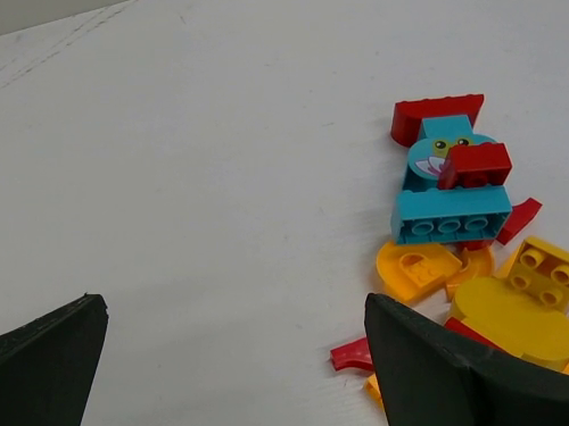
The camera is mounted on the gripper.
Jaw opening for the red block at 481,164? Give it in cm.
About 2.4 cm, judging by the image.
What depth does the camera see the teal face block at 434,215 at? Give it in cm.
Looks like 26.1 cm.
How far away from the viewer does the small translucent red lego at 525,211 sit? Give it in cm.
About 28.9 cm from the camera.
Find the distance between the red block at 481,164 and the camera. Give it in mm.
The camera is 255 mm from the red block at 481,164.
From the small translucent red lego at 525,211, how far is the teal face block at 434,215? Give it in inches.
Approximately 3.1 in.
